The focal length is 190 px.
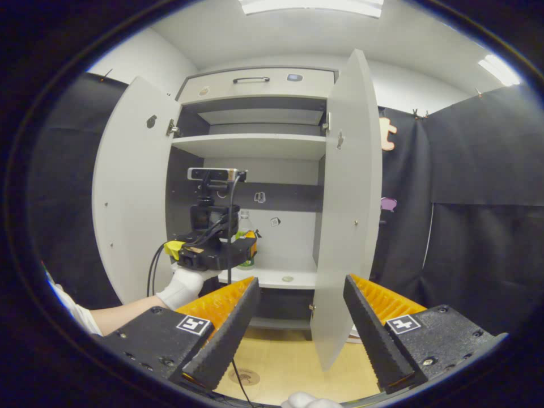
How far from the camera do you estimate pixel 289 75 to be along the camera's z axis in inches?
16.98

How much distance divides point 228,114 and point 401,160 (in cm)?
99.2

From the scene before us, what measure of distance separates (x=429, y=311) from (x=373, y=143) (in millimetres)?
211

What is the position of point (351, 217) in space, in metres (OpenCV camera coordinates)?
(0.119, 0.024, 0.252)

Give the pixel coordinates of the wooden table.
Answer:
(285, 368)

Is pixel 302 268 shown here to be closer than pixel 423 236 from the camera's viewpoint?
Yes

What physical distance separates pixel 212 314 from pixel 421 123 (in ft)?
4.910

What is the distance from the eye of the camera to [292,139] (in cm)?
44.6

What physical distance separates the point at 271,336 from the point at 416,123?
162.1 centimetres

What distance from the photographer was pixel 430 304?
25.93 inches

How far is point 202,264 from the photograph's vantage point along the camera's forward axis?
25.1 cm

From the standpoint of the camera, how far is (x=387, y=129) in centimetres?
88.1

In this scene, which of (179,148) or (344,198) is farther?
(179,148)

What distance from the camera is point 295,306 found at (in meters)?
0.636

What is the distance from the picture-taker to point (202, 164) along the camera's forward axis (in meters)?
0.715

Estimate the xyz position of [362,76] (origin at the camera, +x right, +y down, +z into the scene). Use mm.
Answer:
(126, -225, 185)

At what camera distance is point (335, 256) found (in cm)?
32.3

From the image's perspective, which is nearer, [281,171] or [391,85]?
[281,171]
